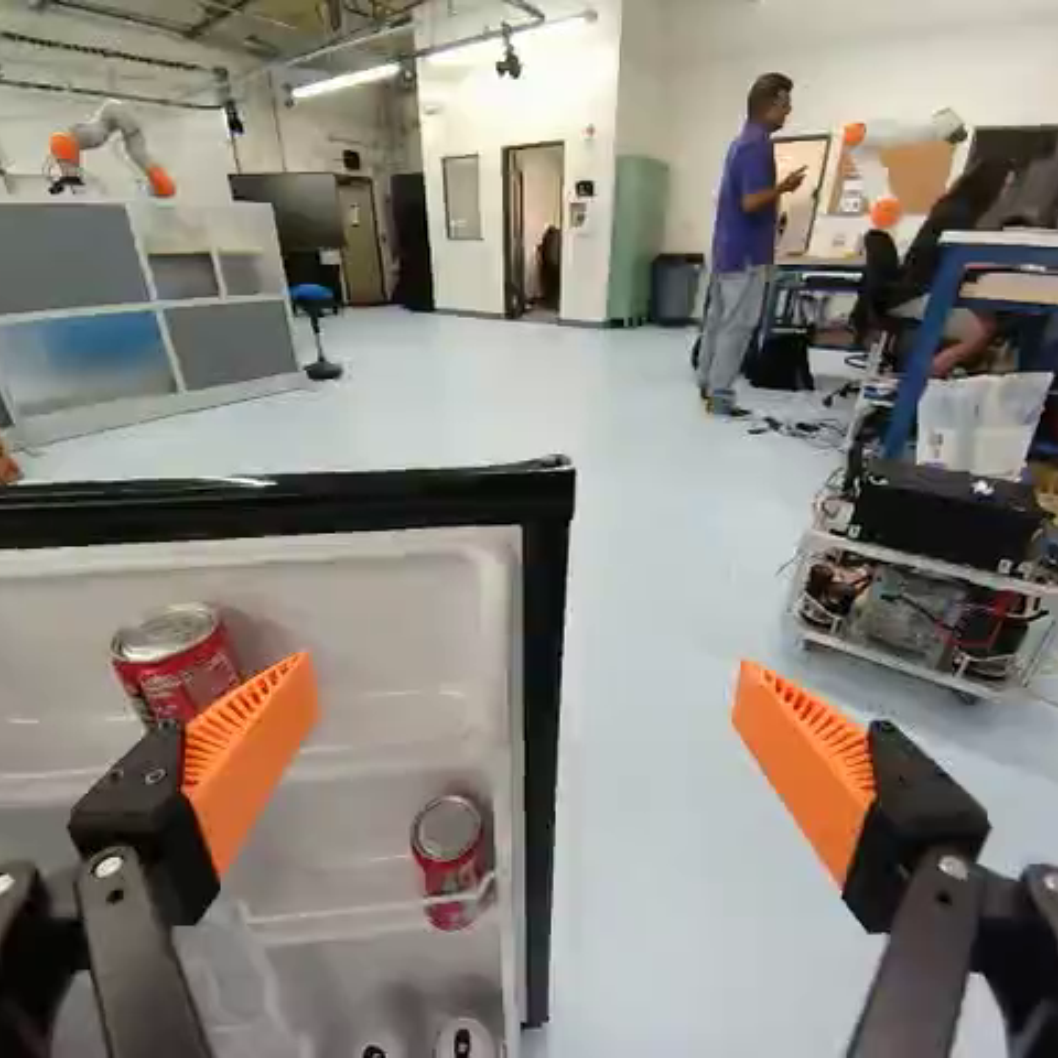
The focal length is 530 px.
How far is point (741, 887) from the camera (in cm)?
88.6
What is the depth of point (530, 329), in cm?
689.2
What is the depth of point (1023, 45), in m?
4.156
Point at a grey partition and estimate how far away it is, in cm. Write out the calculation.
Location: (49, 331)
Edges: (69, 201), (69, 435)
Span in pixels = 435 - 201 = 234 px
True span ≈ 125.9 cm
Distance = focal length · true span / span in pixels = 530 · 125.9 / 234 = 285.2 cm
